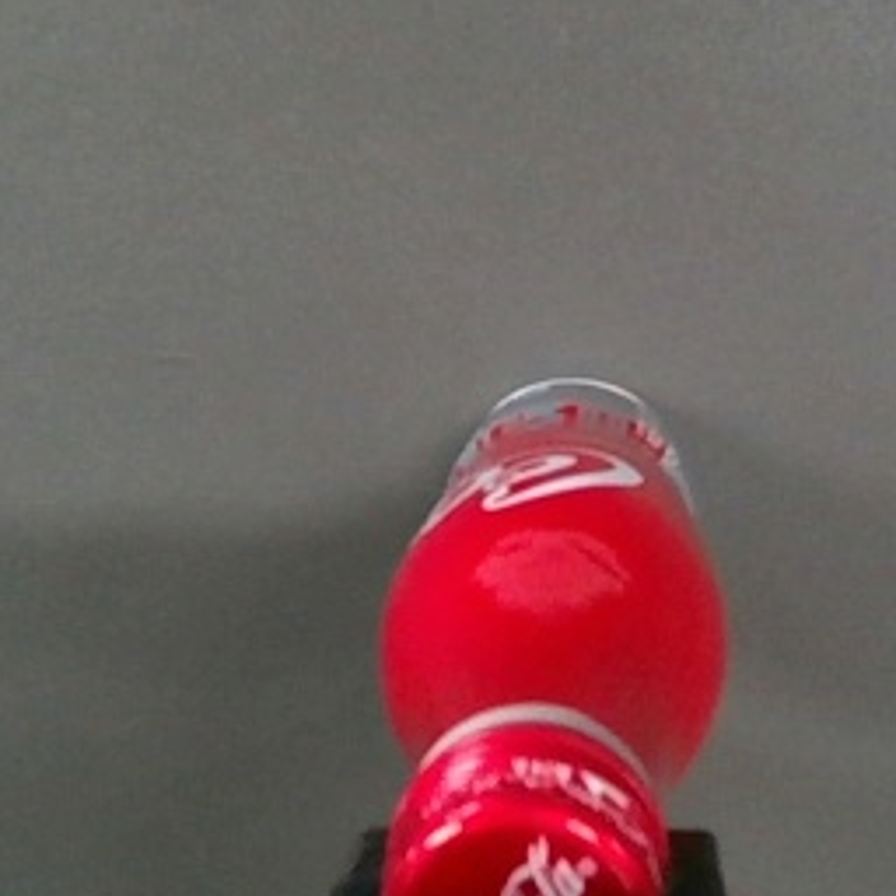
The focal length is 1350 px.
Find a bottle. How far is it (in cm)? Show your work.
Pixel: (554, 652)
Endpoints: (390, 710), (712, 710)
Apparent size = 712 - 390 = 322 px
Physical size ~ 4.2 cm
Distance from the camera = focal length * physical size / apparent size = 1350 * 4.2 / 322 = 17.6 cm
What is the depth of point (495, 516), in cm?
17.8
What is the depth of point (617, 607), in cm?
16.7
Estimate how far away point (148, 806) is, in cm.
31.2
